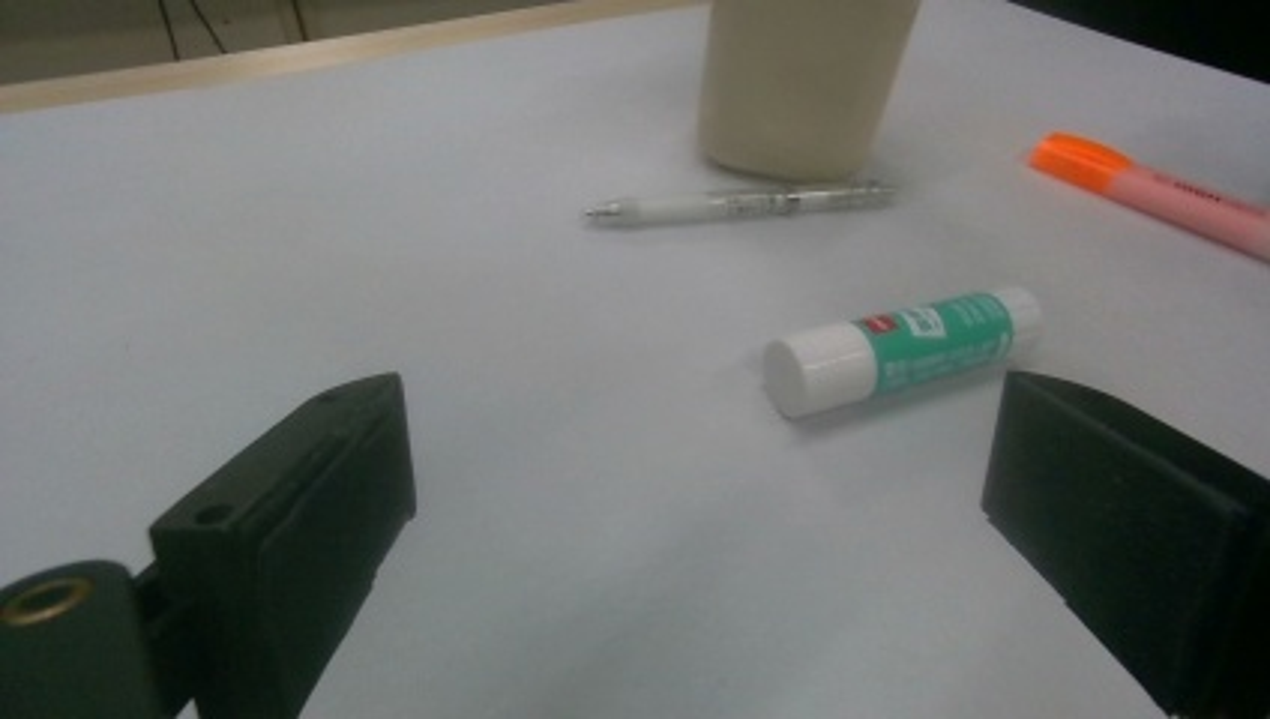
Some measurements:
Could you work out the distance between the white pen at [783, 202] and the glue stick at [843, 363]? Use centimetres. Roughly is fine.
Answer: Roughly 12 centimeters in a straight line.
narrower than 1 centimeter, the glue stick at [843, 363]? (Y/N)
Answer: N
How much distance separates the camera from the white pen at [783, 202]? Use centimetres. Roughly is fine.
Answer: 29 centimeters.
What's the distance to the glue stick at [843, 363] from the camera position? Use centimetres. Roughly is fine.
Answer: Close to 20 centimeters.
